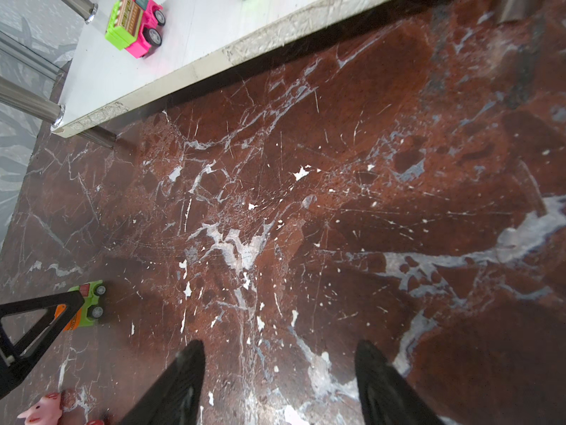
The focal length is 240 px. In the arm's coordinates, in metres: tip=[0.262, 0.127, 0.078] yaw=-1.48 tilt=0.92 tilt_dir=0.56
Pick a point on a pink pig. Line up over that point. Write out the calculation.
Pink pig: pixel (46, 406)
Where the gripper would land: (330, 330)
Error right in the picture: about -0.321 m
Error up in the picture: about -0.085 m
Picture right, in the arm's axes = (cos(yaw), sin(yaw)) = (cos(-1.48), sin(-1.48)) = (0.091, -0.996)
Picture up, in the arm's axes = (-sin(yaw), cos(yaw)) = (0.996, 0.091)
Move = error right * picture right + error up * picture up = -0.321 * (0.091, -0.996) + (-0.085) * (0.996, 0.091) = (-0.114, 0.312) m
Goal = tip + move = (0.262, 0.127) + (-0.114, 0.312) = (0.148, 0.439) m
Distance to move = sqrt((-0.114)^2 + 0.312^2) = 0.332 m
Lined up already (within 0.02 m)? 0.332 >= 0.02, so no
